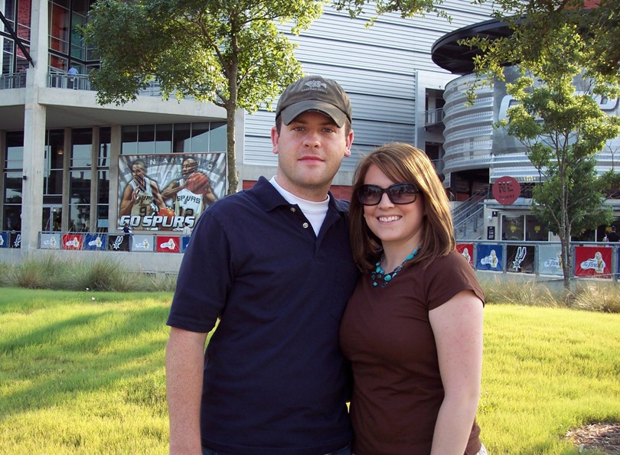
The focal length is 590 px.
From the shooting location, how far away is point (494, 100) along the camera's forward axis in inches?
1277

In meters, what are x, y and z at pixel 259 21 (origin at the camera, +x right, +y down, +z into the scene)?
(-1.05, -4.32, 12.28)

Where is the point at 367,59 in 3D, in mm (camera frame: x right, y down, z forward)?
(3968, -11562, 40312)

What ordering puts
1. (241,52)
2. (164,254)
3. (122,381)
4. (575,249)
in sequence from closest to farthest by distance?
(122,381) < (241,52) < (575,249) < (164,254)

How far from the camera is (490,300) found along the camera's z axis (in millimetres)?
13414

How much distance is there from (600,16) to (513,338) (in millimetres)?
4050

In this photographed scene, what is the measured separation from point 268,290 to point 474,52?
3565cm

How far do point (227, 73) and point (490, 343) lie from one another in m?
8.12

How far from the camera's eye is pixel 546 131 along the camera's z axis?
16.6 metres

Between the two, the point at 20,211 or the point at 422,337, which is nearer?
the point at 422,337

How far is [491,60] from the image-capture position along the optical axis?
7238 millimetres

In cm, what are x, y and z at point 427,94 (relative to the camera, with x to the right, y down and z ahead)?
(851, -965, 4253)

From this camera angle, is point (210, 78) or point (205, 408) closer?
point (205, 408)

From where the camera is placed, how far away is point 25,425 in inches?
180

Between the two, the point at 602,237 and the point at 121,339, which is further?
the point at 602,237

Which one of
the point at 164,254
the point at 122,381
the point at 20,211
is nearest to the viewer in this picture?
the point at 122,381

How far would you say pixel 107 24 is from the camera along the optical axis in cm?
1191

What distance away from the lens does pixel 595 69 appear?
266 inches

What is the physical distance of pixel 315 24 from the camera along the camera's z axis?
38.4 metres

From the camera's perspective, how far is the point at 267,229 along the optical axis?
229 cm

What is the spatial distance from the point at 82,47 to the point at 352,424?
132ft

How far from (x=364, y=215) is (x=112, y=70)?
448 inches

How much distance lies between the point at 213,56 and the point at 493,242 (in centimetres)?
975
